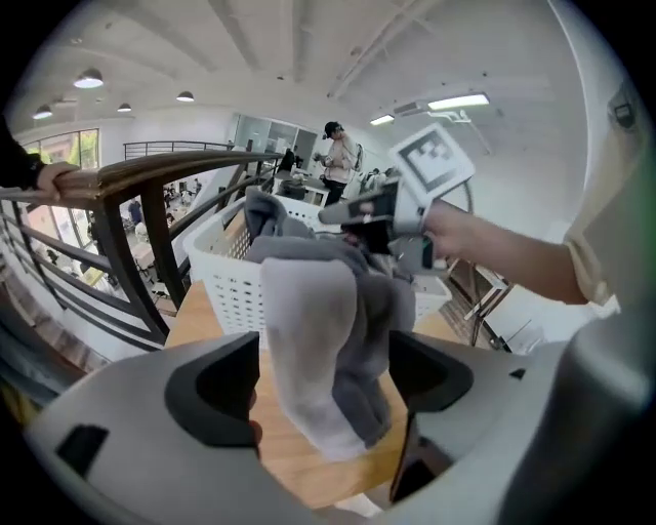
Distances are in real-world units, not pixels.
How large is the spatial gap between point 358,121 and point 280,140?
307.5cm

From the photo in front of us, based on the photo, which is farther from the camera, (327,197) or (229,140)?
(229,140)

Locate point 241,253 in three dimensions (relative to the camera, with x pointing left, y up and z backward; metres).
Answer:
(0.169, 0.011, -0.284)

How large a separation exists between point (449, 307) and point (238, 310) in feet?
8.917

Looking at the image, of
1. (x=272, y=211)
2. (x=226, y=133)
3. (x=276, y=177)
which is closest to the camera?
(x=272, y=211)

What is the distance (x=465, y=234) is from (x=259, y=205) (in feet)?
1.030

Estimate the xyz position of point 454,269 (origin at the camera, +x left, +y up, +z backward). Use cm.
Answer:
(-270.8, -21.1, -272.5)

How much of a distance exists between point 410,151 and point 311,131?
6627mm

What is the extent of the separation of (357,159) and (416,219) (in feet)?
7.145

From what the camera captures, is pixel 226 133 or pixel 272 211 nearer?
pixel 272 211

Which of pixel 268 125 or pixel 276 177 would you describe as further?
pixel 268 125

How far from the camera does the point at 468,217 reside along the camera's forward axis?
0.134 m

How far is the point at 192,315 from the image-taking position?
262 millimetres

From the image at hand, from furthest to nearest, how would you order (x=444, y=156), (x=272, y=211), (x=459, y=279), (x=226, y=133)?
(x=226, y=133), (x=459, y=279), (x=272, y=211), (x=444, y=156)

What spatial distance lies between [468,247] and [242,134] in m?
7.265

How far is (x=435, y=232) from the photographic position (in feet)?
0.507

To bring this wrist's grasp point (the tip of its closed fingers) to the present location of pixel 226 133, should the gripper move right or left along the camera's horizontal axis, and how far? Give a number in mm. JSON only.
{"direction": "left", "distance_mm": 3435}

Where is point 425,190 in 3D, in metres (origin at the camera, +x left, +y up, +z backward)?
(-0.093, 0.065, -0.123)

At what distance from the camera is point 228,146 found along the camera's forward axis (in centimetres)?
409.7

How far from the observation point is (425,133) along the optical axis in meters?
0.107

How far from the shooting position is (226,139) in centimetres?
401.5

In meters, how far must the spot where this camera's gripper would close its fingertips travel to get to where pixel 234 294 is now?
0.122

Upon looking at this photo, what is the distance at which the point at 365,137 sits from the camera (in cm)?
456.0

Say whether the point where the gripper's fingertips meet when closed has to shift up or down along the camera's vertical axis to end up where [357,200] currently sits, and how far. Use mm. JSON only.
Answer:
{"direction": "up", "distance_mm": 125}

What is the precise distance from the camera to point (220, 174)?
305.2 centimetres

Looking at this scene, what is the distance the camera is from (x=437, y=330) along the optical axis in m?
0.425

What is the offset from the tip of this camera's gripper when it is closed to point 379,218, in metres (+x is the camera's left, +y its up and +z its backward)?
(-0.055, 0.102, -0.066)
